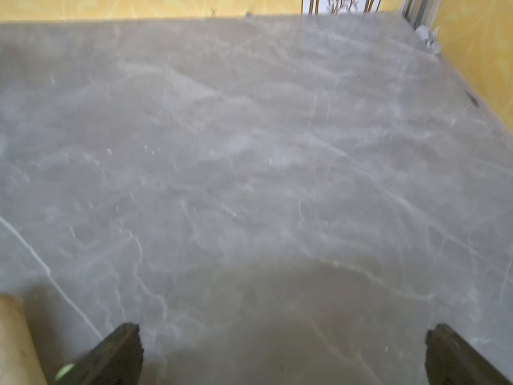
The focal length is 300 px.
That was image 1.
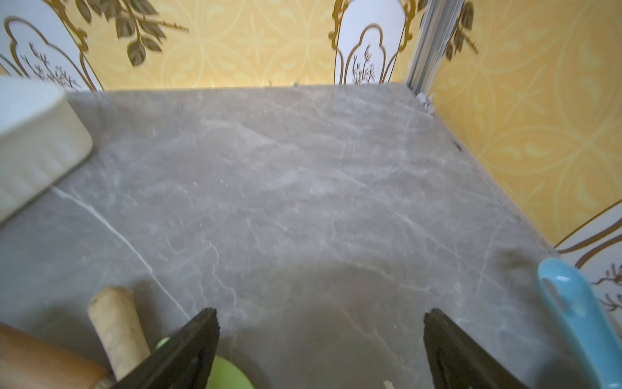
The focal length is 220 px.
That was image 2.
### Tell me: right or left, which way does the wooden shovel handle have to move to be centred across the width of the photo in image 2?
Right

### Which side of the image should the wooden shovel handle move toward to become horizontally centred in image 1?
Right

